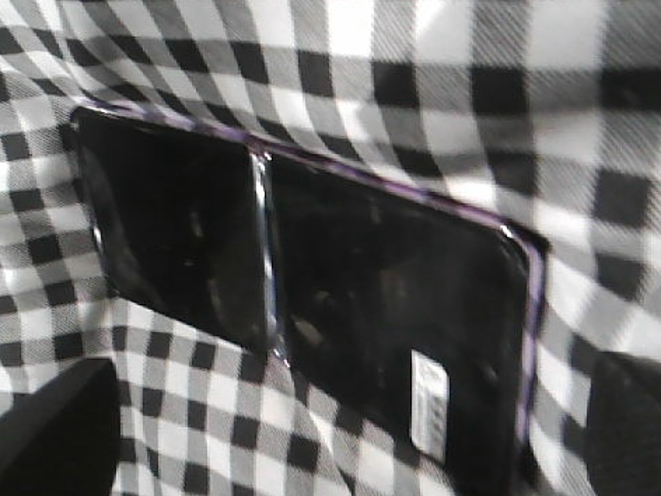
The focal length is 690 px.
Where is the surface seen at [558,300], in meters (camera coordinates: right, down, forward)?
(0.046, 0.011, 0.138)

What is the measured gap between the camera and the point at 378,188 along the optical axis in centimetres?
15.7

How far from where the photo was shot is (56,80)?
8.56 inches

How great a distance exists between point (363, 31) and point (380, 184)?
4.0cm

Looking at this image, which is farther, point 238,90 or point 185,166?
point 185,166

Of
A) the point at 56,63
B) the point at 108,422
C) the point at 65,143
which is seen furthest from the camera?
the point at 65,143

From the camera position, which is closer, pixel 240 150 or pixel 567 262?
pixel 567 262

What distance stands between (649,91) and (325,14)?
60 mm

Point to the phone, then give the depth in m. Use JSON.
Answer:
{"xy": [315, 289], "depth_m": 0.188}

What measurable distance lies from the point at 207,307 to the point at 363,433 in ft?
0.215

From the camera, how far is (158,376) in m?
0.251

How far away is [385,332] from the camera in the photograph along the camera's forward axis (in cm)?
17.7

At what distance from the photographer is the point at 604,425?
0.373ft

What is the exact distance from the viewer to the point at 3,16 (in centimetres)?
20.4

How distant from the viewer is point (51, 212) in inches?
9.74

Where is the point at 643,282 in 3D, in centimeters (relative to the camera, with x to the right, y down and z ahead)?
(5.5, 0.6, 12.1)

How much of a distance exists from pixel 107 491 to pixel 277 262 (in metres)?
0.088

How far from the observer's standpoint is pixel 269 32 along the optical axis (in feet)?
0.468
